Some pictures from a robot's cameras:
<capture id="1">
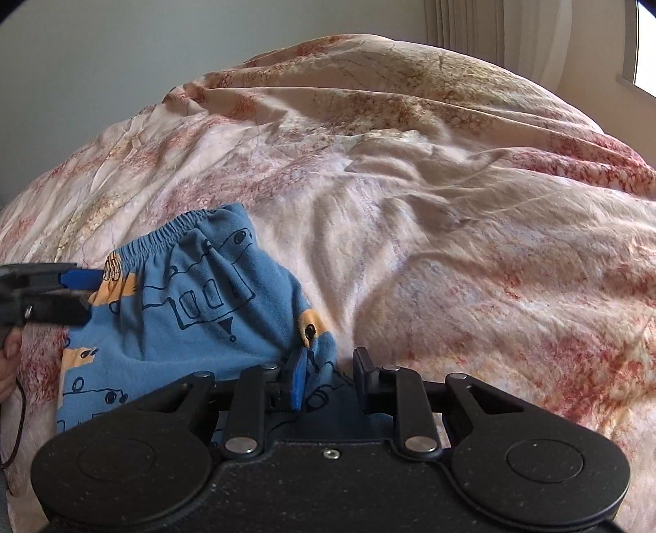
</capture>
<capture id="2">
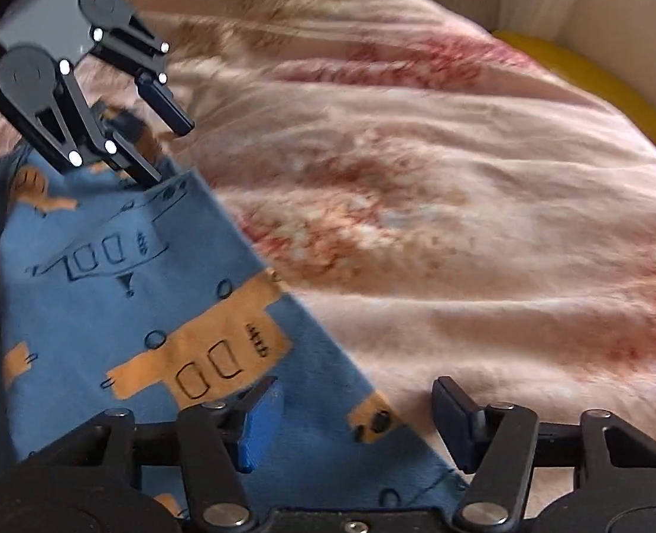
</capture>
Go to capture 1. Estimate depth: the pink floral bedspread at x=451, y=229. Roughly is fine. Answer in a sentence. It's roughly 19 cm from the lens.
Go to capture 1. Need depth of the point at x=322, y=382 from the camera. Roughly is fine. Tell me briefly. Depth: 13 cm.
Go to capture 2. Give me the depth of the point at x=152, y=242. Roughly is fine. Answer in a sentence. It's roughly 22 cm from the lens.
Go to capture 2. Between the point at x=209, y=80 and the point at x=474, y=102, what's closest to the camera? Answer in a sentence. The point at x=474, y=102 sits closer.
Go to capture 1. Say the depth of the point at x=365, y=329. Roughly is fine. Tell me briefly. About 16 cm from the camera.
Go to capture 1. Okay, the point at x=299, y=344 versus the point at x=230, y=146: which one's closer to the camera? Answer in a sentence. It's the point at x=299, y=344.
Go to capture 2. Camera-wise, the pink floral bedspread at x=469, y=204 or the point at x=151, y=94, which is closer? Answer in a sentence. It's the pink floral bedspread at x=469, y=204.
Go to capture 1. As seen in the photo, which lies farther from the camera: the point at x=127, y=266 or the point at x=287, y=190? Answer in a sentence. The point at x=287, y=190 is further.
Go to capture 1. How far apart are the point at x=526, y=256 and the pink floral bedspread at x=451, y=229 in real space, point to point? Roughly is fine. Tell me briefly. approx 5 cm
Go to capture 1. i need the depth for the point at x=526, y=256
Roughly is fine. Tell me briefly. Estimated at 16 cm.
